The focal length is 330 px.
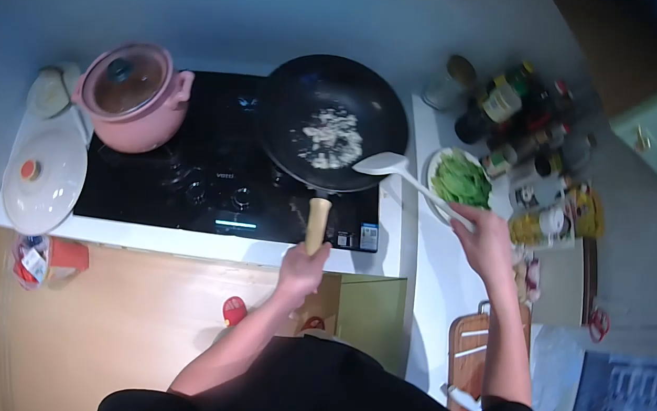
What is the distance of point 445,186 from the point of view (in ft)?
2.38

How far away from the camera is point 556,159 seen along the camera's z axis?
31.10 inches

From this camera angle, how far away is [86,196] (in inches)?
24.64

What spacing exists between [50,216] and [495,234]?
0.93m

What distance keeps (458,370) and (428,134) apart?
0.59 m

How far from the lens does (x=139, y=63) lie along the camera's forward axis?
47.9cm

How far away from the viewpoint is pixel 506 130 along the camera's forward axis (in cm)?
80.2

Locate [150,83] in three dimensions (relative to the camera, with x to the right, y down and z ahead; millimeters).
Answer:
(-314, -234, 502)

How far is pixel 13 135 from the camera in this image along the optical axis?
56.7 centimetres

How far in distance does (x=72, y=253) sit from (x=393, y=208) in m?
1.27

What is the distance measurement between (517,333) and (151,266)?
1345 mm

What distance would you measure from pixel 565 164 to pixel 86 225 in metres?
1.31

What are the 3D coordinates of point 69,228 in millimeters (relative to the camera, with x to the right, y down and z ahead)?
(-624, 44, 604)

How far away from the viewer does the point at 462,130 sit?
823 millimetres

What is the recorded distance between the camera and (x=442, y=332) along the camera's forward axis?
2.295 feet

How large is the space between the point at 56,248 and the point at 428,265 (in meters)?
1.31

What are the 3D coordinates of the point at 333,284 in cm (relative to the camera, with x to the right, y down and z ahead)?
(2.9, 35.2, 143.6)

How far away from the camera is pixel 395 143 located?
661mm
